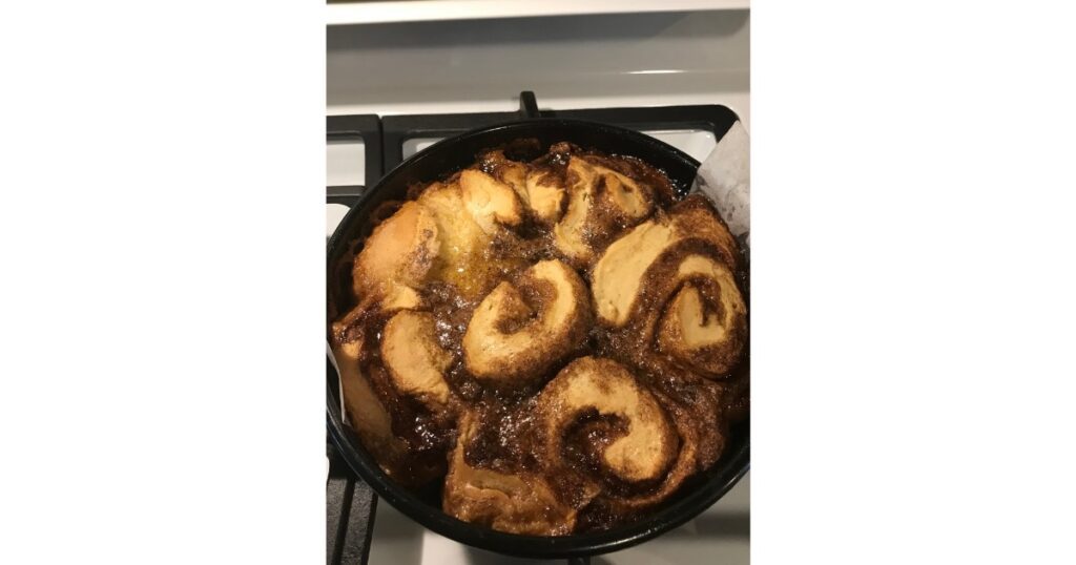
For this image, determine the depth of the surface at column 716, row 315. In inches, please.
18.9
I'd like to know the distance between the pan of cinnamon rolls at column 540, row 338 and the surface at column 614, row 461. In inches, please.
2.8
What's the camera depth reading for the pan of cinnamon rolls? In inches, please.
18.5
